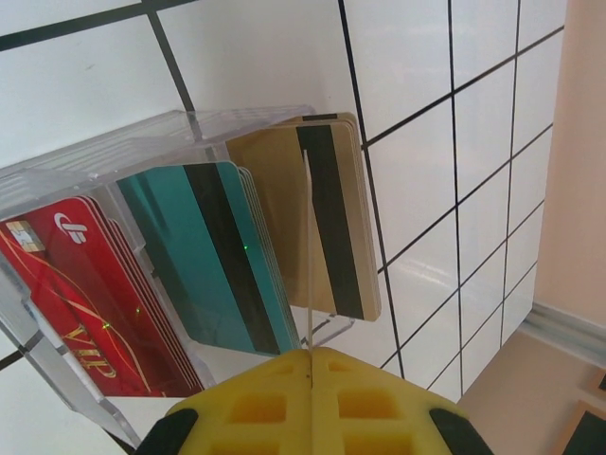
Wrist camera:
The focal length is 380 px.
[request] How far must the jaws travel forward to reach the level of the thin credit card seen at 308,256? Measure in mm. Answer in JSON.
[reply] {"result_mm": 63}
